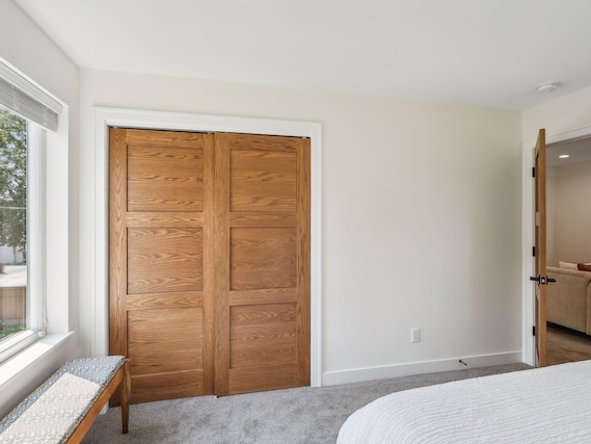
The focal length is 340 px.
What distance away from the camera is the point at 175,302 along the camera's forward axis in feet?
8.24

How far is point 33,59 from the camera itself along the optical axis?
73.0 inches

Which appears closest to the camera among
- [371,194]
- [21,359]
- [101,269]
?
[21,359]

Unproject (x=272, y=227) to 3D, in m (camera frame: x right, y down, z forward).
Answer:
(-0.18, 0.04, 2.65)

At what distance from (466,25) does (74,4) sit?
2.03 m

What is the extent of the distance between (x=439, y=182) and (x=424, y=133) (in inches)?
17.8

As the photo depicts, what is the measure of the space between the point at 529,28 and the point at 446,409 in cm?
199

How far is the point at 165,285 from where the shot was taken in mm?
2501

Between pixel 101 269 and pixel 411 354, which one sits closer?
pixel 101 269

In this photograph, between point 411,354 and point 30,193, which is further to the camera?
point 411,354

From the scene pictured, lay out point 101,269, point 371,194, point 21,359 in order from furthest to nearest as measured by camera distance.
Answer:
point 371,194 → point 101,269 → point 21,359

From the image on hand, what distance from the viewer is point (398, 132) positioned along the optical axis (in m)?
2.86

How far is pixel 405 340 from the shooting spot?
2873mm

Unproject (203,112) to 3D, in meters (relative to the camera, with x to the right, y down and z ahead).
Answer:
(-0.69, -0.81, 2.53)

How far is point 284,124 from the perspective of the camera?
264cm

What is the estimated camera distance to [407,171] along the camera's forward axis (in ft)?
9.45

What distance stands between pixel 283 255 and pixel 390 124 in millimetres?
1432

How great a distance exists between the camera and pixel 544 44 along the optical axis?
1.96 m

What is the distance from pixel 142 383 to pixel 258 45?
243 centimetres

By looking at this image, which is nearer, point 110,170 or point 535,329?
point 110,170

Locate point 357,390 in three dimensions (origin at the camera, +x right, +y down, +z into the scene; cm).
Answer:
(49, 131, 261)

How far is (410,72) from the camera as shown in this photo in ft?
7.79

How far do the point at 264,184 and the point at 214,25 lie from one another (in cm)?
112
